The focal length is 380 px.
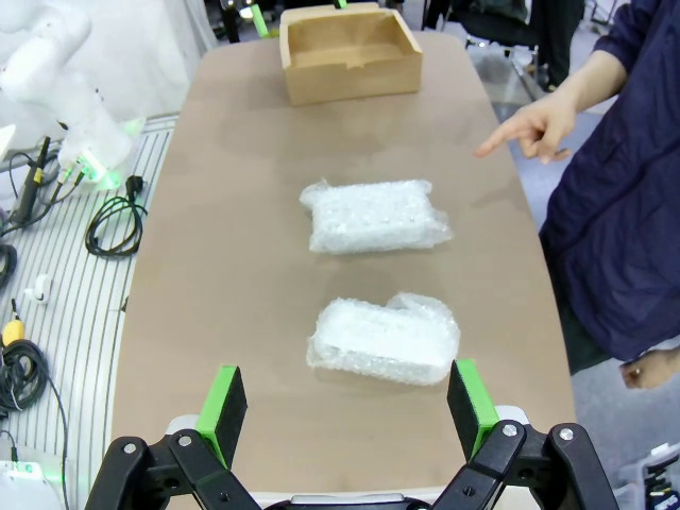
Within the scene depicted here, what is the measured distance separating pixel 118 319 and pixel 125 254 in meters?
0.133

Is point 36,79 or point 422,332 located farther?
point 36,79

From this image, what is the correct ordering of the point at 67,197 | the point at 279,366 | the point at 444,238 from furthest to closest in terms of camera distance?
the point at 67,197
the point at 444,238
the point at 279,366

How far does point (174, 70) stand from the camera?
1693 millimetres

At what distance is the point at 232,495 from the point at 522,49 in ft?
9.690

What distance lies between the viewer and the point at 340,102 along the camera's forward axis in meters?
0.664

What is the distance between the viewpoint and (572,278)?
22.60 inches

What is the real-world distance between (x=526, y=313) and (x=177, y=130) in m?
0.667

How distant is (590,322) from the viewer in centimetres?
54.8

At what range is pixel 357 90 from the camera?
0.651 meters

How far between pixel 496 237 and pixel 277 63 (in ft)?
1.871

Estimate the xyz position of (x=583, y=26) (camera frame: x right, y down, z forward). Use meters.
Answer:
(2.223, -2.160, 2.541)

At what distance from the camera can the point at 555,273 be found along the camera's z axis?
25.19 inches

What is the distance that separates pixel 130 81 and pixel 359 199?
1887mm

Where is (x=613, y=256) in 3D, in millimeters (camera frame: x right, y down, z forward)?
(401, -9, 469)

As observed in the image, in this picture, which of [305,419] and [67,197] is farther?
[67,197]

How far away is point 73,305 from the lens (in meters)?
0.649

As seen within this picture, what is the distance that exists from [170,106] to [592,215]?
6.861 feet

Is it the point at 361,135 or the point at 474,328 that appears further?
the point at 361,135

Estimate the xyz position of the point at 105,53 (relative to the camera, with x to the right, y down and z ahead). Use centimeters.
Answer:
(-119.2, -106.5, 150.7)

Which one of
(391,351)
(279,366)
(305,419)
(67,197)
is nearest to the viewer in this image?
(391,351)

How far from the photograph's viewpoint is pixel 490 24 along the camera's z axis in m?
1.677

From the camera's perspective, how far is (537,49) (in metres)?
1.967
